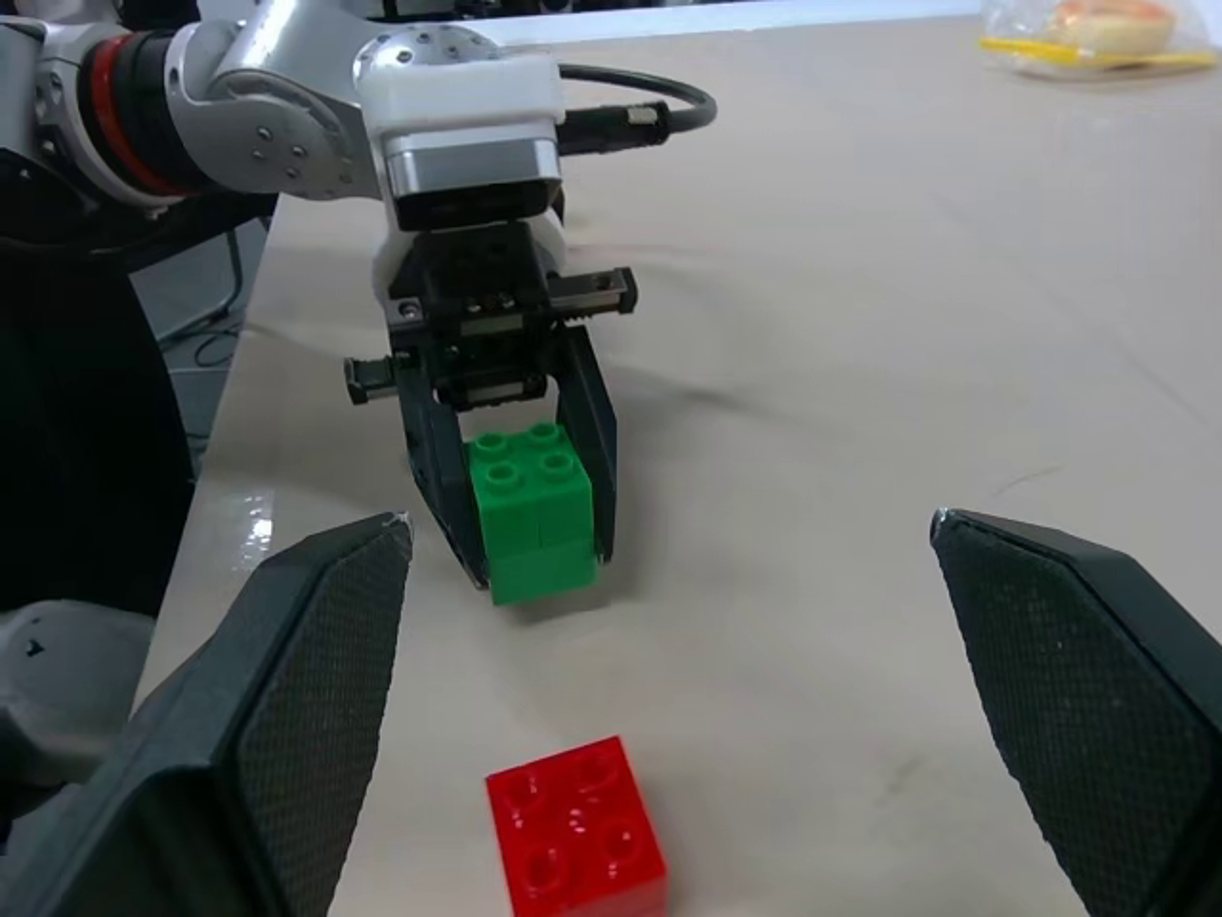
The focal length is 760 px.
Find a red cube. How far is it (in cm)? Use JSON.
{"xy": [579, 845], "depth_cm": 14.0}
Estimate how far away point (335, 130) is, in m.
0.245
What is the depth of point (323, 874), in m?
0.069
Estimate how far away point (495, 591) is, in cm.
20.5
